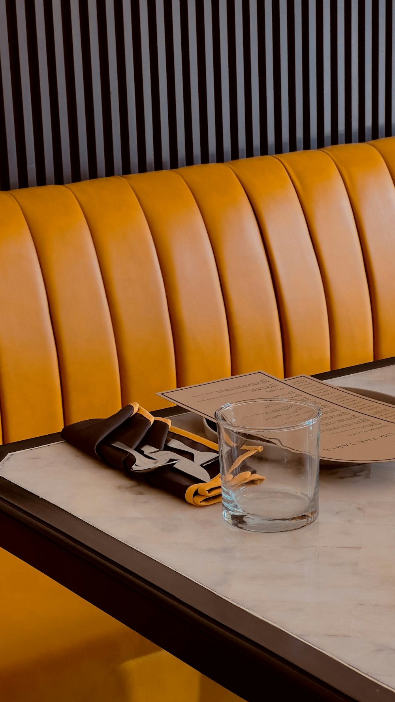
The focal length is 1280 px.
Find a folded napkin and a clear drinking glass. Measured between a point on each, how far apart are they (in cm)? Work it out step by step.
Folded napkin: pixel (154, 436), depth ~ 115.7 cm
Clear drinking glass: pixel (268, 464), depth ~ 102.5 cm
Offset across the image ~ 9.7 cm
Depth offset = 115.7 - 102.5 = 13.2 cm
Distance = sqrt(offset across the image**2 + depth offset**2) = sqrt(9.7**2 + 13.2**2) = 16.4 cm
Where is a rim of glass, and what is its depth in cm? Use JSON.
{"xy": [268, 401], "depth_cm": 109.0}
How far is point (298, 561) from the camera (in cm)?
94.3
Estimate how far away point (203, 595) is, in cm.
90.5
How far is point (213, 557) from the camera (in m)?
0.96
